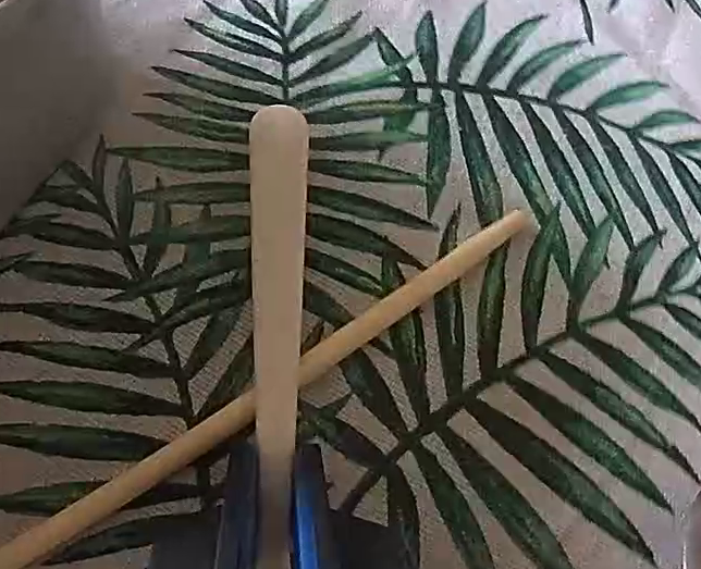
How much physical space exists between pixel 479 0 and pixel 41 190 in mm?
139

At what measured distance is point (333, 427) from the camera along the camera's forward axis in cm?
13.4

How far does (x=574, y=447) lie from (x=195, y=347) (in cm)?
8.5

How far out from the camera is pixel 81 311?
0.443ft

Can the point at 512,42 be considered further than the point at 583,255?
Yes

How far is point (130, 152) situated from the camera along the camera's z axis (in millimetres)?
152

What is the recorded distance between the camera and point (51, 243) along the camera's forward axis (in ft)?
0.46

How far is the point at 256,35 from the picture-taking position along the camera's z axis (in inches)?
6.81

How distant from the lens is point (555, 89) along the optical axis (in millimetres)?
182

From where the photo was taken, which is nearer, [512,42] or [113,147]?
[113,147]

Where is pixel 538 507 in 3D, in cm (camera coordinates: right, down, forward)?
(4.1, 4.7, 13.3)

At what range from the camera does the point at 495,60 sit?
183mm

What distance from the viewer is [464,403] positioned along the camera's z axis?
0.459 ft

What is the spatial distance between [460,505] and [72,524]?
78mm

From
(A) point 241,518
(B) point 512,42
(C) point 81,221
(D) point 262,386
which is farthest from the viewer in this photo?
(B) point 512,42

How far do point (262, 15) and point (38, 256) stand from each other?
0.09 m

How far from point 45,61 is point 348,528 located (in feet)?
0.34

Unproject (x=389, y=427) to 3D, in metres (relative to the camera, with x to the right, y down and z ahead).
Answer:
(0.008, 0.029, 0.135)

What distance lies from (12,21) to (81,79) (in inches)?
1.27

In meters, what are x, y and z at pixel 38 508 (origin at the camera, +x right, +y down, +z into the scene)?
(-0.061, 0.045, 0.117)

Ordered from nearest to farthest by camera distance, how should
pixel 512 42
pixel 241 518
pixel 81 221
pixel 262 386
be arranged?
pixel 241 518 < pixel 262 386 < pixel 81 221 < pixel 512 42

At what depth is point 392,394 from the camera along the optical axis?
13.8cm
